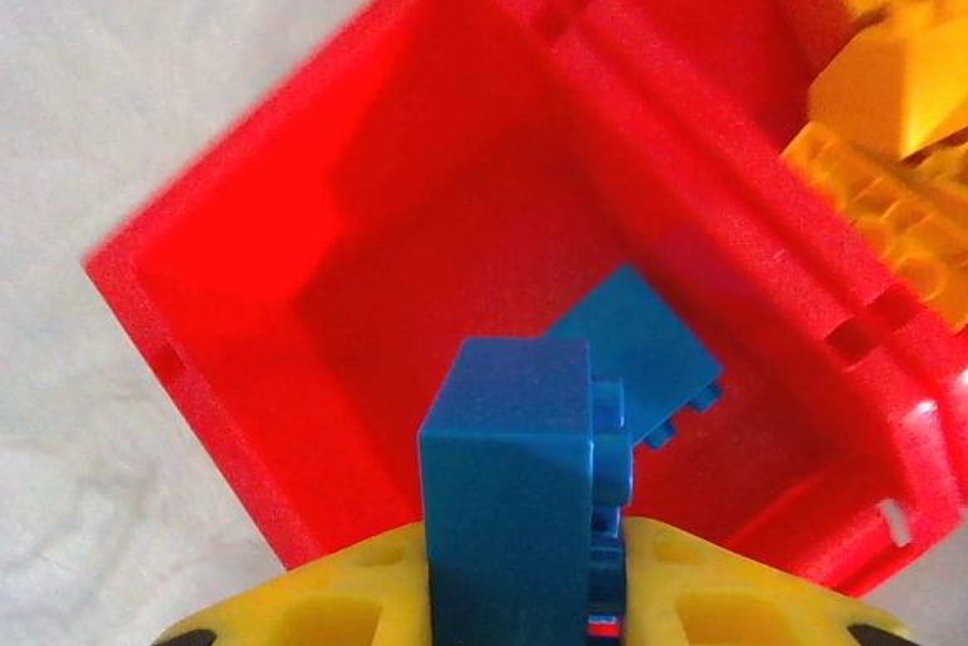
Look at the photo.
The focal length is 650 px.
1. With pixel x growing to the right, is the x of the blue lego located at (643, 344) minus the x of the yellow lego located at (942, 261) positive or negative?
negative
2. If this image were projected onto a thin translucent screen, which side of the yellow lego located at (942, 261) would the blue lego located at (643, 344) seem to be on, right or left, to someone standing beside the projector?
left
